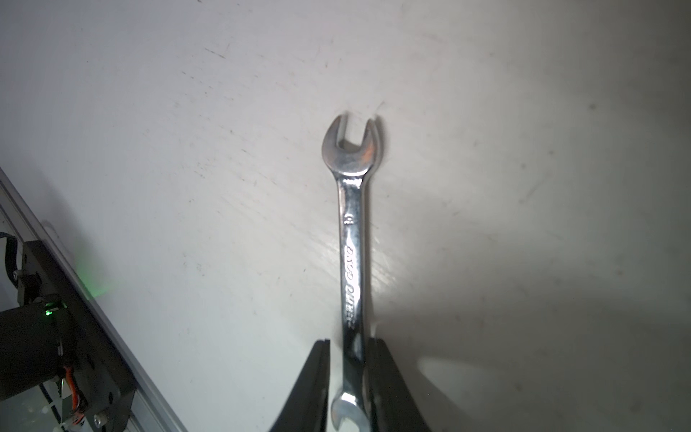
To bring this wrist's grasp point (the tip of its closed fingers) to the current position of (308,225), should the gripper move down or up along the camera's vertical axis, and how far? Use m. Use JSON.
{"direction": "up", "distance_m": 0.046}

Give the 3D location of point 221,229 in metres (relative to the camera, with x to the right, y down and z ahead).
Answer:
(-0.062, 0.007, 0.123)

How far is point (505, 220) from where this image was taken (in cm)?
7.1

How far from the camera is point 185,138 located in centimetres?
13.0

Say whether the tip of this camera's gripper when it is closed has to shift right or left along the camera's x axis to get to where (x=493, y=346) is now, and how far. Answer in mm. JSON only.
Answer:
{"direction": "right", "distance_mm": 46}

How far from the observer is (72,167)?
18.9 centimetres

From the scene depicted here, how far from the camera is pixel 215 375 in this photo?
0.13 m

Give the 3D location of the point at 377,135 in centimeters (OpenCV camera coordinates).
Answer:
(1.2, -2.5, 8.3)

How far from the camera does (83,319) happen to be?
18.7 centimetres

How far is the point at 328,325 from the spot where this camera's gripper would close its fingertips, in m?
0.01

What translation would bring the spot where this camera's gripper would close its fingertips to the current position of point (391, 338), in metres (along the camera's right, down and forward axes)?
(0.017, -0.008, -0.006)

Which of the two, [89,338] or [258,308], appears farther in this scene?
[89,338]

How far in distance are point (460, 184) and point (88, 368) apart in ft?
0.90

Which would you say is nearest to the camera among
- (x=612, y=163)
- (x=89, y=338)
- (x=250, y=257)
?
(x=612, y=163)

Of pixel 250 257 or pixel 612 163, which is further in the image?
pixel 250 257

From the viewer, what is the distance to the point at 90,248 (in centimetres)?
18.5

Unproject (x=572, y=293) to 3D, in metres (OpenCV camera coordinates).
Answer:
(0.063, 0.020, 0.066)

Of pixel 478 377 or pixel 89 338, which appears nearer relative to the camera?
pixel 478 377

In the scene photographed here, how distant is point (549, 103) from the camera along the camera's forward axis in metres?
0.07

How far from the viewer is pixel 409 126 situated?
0.08m

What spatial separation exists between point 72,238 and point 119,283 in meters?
0.07

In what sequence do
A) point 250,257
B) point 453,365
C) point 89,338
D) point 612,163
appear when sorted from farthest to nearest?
point 89,338, point 250,257, point 453,365, point 612,163

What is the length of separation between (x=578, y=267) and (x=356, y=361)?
73mm

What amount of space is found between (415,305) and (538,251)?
0.130 ft

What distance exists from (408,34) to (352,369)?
0.11 meters

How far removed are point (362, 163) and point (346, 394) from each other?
3.15 inches

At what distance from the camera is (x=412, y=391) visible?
3.44 inches
